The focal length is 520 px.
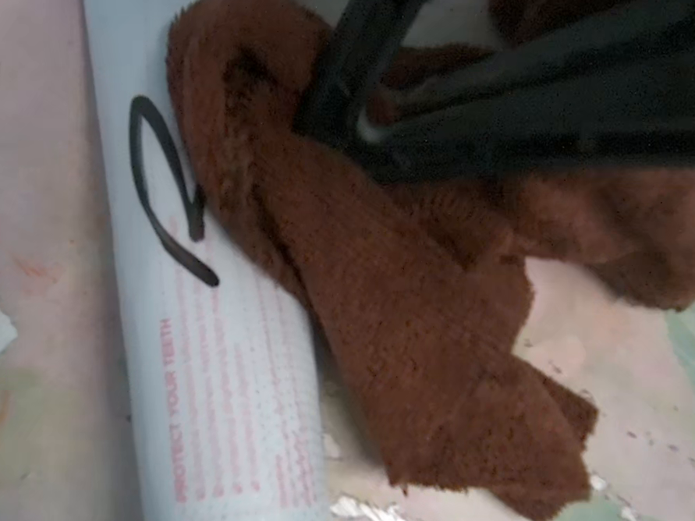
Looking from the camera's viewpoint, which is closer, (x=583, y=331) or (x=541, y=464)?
(x=541, y=464)

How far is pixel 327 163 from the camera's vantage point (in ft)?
0.312

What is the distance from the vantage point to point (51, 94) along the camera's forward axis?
0.107 metres

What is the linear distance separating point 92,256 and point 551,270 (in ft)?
0.344

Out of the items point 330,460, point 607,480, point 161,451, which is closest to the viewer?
point 161,451

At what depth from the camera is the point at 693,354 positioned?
14.2cm

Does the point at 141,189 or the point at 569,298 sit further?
the point at 569,298

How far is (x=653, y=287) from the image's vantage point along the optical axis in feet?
0.426

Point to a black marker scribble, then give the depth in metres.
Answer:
(139,163), 0.096 metres

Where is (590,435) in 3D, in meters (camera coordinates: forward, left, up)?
(0.126, -0.052, -0.037)

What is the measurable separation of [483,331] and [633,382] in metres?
0.059

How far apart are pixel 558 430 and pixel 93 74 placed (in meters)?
0.116

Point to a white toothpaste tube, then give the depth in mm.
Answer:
(231, 384), 85 mm

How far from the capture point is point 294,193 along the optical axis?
92 millimetres

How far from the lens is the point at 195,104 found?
9.2 centimetres

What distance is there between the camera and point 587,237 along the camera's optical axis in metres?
0.108

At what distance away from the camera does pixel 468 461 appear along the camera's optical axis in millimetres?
97

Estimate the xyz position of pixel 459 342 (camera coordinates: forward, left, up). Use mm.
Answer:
(95, -18, -14)

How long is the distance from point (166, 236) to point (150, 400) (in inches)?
1.09
